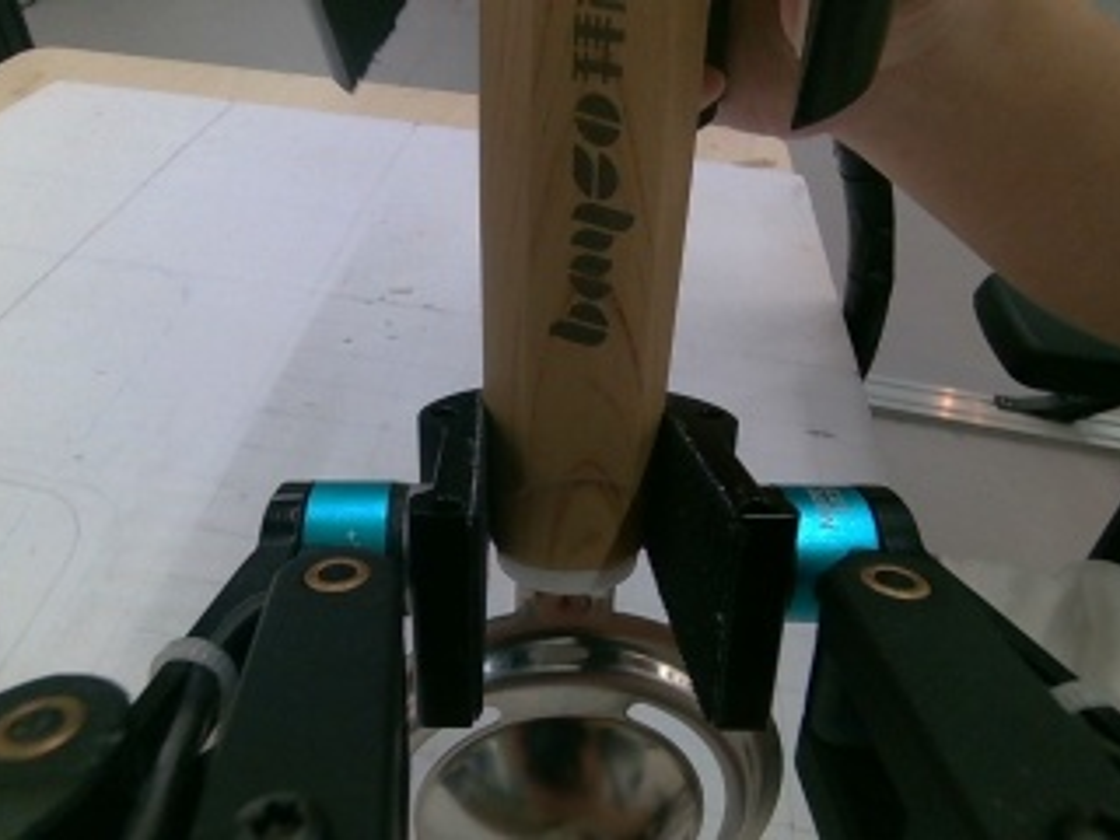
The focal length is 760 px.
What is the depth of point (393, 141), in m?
0.47
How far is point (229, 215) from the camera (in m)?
0.40
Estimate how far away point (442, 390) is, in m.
0.31
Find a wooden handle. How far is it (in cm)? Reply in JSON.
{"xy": [593, 61], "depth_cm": 7.1}
